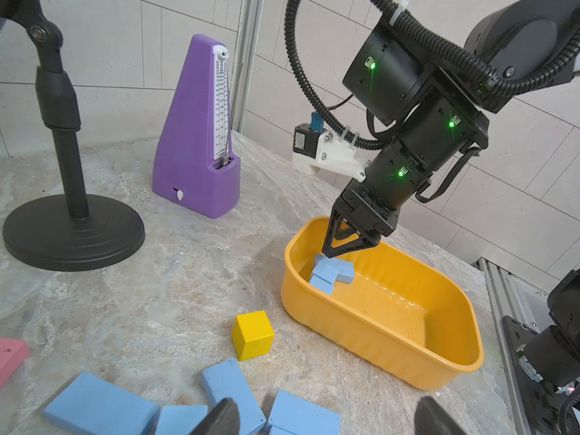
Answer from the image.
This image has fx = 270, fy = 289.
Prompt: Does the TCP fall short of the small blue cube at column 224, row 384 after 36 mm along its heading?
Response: Yes

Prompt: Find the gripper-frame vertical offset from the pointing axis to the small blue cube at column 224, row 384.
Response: 99 mm down

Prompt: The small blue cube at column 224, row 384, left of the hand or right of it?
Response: left

